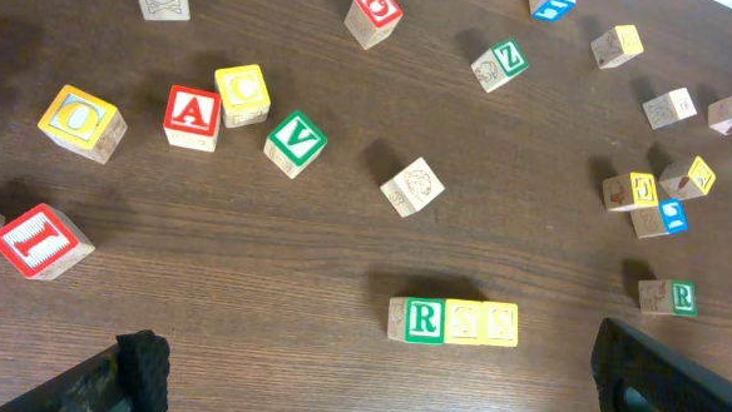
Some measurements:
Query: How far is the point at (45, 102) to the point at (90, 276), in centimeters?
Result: 12 centimeters
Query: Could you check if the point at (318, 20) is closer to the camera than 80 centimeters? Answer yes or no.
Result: yes
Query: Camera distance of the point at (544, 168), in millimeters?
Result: 380 millimeters
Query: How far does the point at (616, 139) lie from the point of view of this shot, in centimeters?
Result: 42 centimeters
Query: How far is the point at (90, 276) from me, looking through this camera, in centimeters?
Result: 25 centimeters
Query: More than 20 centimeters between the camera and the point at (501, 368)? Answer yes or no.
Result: yes
